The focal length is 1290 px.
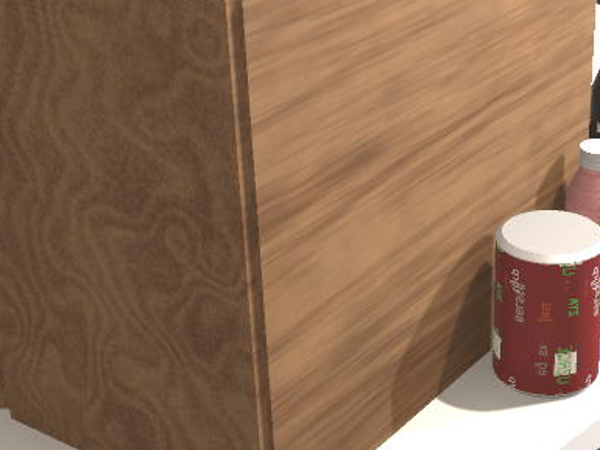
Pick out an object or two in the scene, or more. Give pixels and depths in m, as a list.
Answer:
- can [549,302]: 0.825 m

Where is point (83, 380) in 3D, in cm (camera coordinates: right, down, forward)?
(-13.4, 9.6, 80.5)

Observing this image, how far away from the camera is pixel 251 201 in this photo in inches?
25.99

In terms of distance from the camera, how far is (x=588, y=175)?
92.1cm

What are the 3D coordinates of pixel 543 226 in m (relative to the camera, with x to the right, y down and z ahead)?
(0.162, 0.001, 0.850)

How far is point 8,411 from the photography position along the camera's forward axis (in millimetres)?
884

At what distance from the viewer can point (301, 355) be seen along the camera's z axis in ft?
2.38

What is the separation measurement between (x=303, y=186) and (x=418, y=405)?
231 mm

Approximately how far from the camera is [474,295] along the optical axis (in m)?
0.88

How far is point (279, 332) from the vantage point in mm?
703

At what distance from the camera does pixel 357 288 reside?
0.76 m

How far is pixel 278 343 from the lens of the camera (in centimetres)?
70.4
